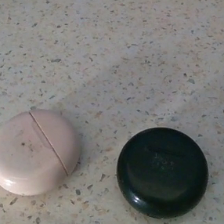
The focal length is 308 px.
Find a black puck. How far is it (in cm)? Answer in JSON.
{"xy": [162, 171], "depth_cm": 15.6}
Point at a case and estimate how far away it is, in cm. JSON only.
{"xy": [33, 151], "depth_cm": 16.1}
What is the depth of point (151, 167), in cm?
15.8
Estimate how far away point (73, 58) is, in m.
0.233
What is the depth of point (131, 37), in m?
0.249
